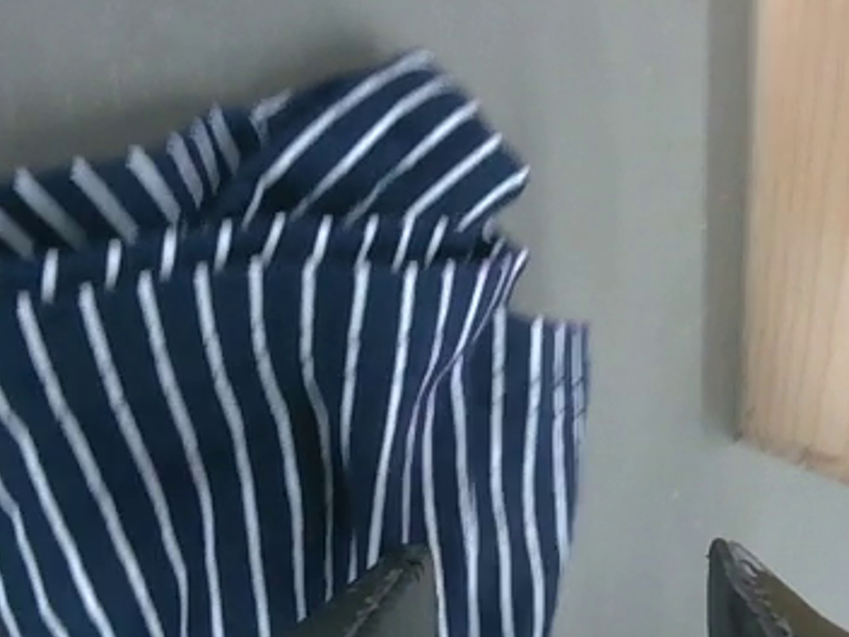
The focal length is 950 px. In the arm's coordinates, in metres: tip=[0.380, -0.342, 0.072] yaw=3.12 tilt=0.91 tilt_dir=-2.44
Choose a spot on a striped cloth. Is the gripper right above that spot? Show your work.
Striped cloth: pixel (230, 365)
Going straight down, the gripper lands at: (466, 520)
Offset right in the image ~ -0.040 m
Offset up in the image ~ 0.035 m
Image right, in the arm's axes = (cos(yaw), sin(yaw)) = (cos(3.12), sin(3.12)) = (-1.000, 0.022)
Image up, in the arm's axes = (-sin(yaw), cos(yaw)) = (-0.022, -1.000)
Move = offset right * image right + offset up * image up = -0.040 * (-1.000, 0.022) + 0.035 * (-0.022, -1.000) = (0.039, -0.036) m
Target = tip + move = (0.380, -0.342) + (0.039, -0.036) = (0.419, -0.378) m
Distance to move = sqrt(0.039**2 + (-0.036)**2) = 0.053 m
Lined up (within 0.02 m)? 0.053 >= 0.02, so no
